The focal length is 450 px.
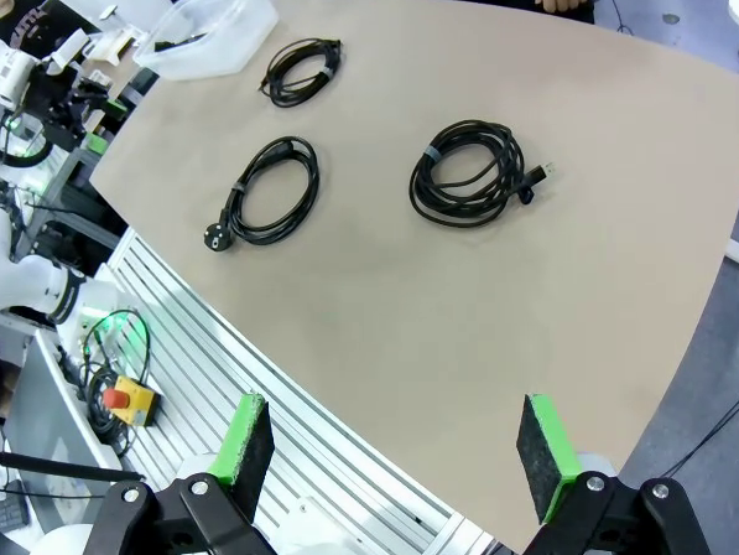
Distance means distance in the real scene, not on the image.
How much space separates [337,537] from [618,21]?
211.1 centimetres

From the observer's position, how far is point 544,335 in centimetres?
39.8

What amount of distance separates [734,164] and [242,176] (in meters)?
0.649

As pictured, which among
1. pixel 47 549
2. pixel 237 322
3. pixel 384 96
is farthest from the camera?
pixel 384 96

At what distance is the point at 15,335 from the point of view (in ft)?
6.766

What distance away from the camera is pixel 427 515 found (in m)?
0.518

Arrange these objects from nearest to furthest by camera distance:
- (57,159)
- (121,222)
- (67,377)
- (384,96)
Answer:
(384,96), (67,377), (57,159), (121,222)

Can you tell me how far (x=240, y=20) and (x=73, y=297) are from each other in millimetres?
676

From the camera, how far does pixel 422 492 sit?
1.749ft

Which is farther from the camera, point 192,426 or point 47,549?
point 192,426

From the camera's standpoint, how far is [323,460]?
60.1cm

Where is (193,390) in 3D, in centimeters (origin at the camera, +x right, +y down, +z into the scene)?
(-32.2, 20.4, 75.6)

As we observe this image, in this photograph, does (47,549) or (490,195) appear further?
(490,195)

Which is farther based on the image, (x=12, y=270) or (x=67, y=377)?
(x=67, y=377)

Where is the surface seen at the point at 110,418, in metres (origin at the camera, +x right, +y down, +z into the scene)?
(-0.557, 0.296, 0.815)

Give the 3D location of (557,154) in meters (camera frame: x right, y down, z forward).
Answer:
(0.209, -0.139, 0.457)

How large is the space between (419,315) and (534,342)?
12.2 centimetres

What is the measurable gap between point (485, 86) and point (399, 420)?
0.422 metres

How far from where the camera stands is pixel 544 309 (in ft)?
1.335

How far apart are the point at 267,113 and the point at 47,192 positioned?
60.70 inches

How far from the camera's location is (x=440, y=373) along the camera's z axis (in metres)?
0.429

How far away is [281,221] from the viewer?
0.570 meters

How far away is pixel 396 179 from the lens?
536 mm
